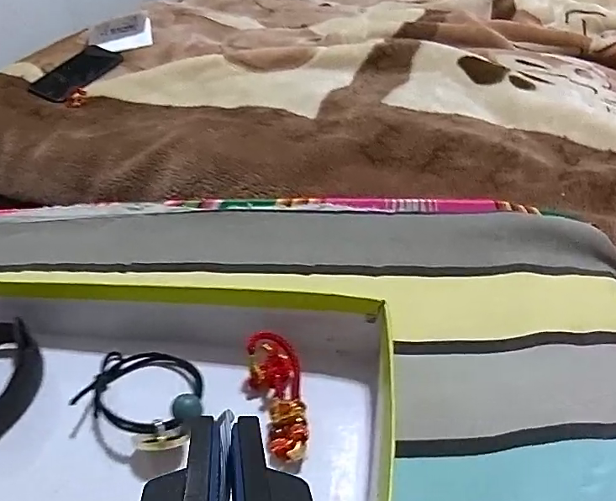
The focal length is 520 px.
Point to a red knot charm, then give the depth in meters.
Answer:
(278, 403), 0.191 meters

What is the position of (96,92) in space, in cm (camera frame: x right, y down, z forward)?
(-30.8, -24.5, 70.8)

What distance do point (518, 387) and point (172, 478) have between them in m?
0.16

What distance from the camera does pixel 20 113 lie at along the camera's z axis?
0.65 metres

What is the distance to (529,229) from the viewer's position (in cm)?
28.4

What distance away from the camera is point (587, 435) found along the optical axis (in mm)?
178

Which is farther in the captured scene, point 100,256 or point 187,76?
point 187,76

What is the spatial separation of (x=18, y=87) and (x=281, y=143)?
0.49 meters

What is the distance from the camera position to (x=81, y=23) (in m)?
1.59

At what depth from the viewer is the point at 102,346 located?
0.746 ft

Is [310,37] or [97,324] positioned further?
[310,37]

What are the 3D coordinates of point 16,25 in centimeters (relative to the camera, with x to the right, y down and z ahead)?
(-89.5, -75.8, 136.3)

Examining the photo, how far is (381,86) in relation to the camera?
2.154 feet

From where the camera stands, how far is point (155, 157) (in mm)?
508

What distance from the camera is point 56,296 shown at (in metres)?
0.23

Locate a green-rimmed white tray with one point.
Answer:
[381, 377]

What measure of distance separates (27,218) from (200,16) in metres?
0.75

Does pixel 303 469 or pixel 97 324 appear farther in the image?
pixel 97 324

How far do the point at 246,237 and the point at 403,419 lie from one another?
140mm
